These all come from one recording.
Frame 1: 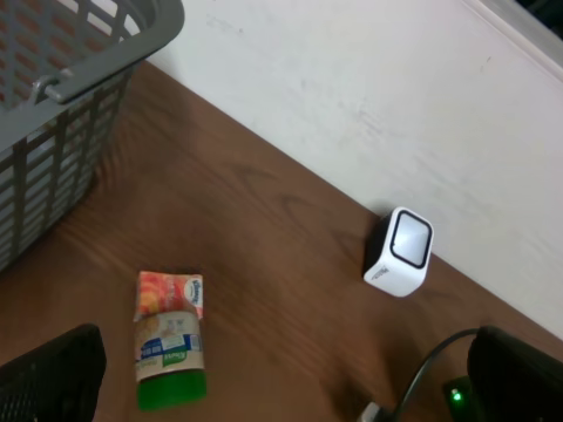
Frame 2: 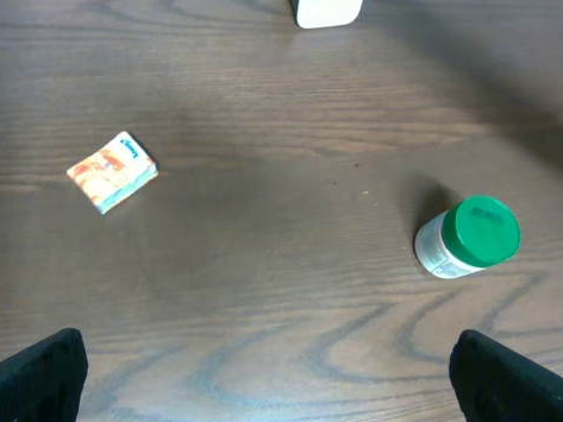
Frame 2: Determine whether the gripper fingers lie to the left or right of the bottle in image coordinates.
left

